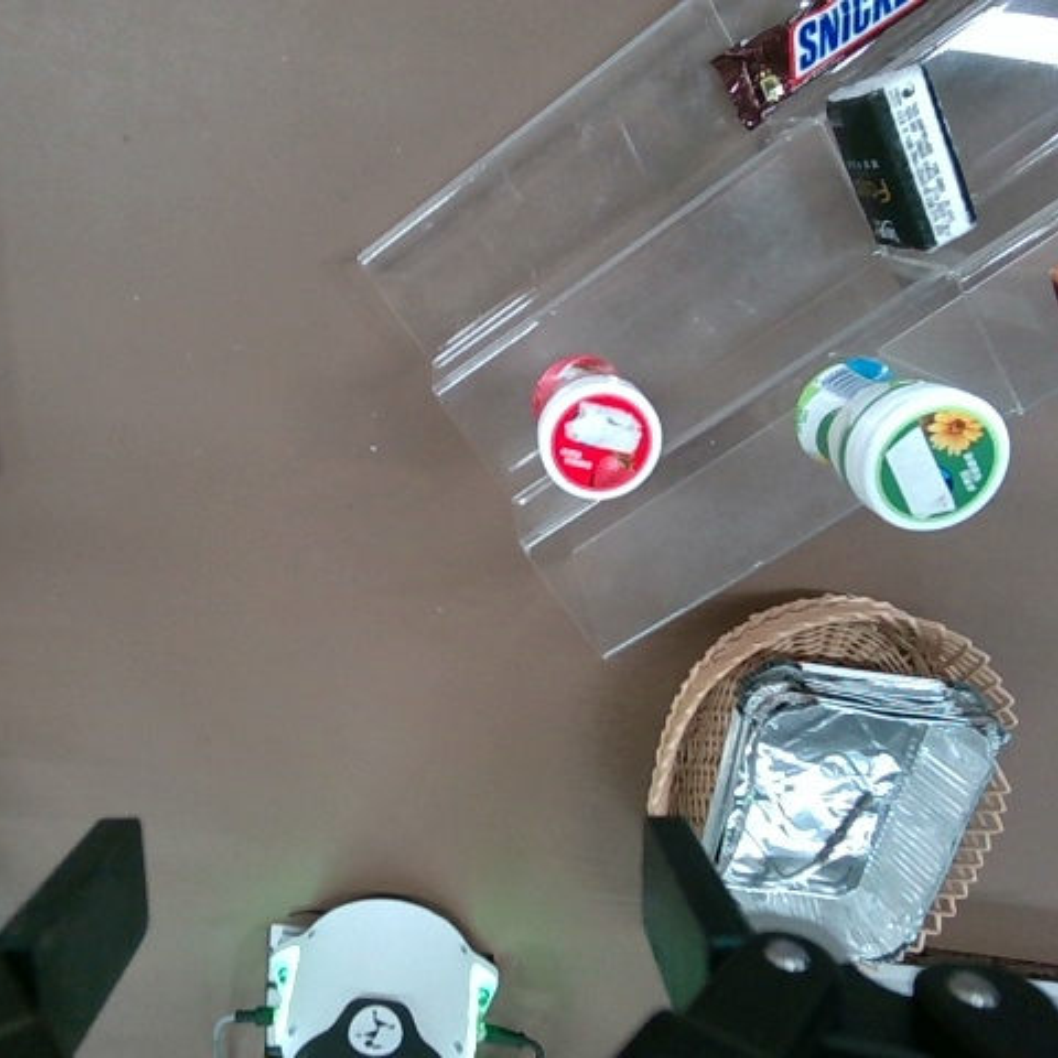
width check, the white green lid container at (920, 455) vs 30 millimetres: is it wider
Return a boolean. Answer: true
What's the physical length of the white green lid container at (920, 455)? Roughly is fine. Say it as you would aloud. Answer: ninety millimetres
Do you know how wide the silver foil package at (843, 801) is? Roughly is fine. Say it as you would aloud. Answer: one hundred sixty-six millimetres
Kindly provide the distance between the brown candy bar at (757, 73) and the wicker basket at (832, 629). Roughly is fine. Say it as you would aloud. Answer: three hundred forty-seven millimetres
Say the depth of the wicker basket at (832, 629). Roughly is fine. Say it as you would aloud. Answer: five hundred seventy-one millimetres
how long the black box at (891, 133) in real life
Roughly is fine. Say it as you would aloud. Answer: seventy-six millimetres
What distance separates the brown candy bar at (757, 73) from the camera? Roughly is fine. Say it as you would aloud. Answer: four hundred forty millimetres
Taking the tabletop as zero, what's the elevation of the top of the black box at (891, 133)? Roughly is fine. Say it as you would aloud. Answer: one hundred forty-four millimetres
